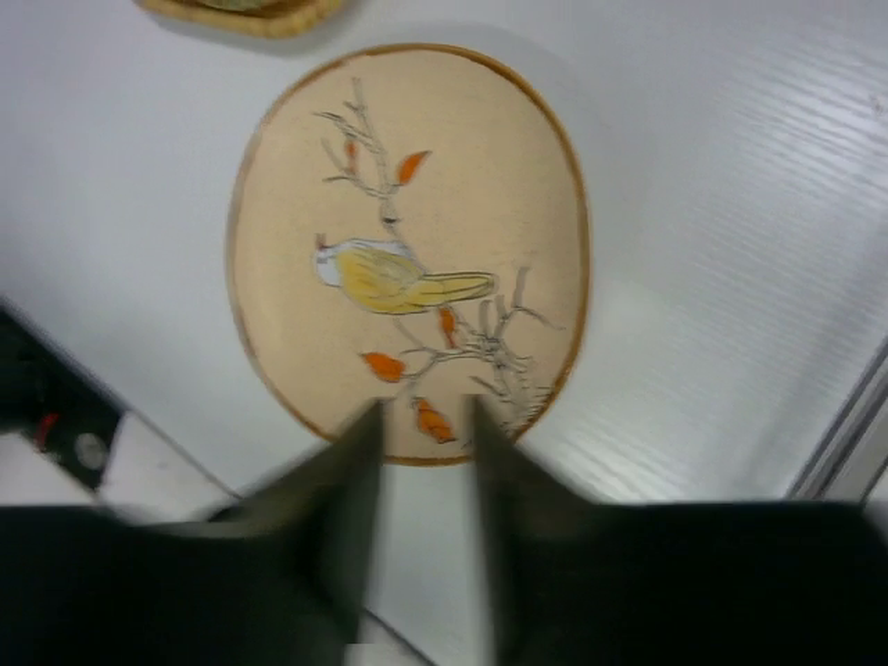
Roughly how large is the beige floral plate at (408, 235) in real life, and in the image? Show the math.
Real size ≈ 20.8 cm
Edge pixels: (410, 45), (410, 462)
Size in the image = 462 − 45 = 417 px
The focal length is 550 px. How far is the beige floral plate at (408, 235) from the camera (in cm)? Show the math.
Distance from the camera = focal length × real size ÷ size in the image = 550 × 20.8 ÷ 417 = 27.4 cm
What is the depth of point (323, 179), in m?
0.285
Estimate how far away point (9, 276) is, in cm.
45.6
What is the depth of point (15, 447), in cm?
49.2
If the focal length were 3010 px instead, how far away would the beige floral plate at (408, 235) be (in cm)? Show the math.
Distance from the camera = focal length × real size ÷ size in the image = 3010 × 20.8 ÷ 417 = 150.1 cm
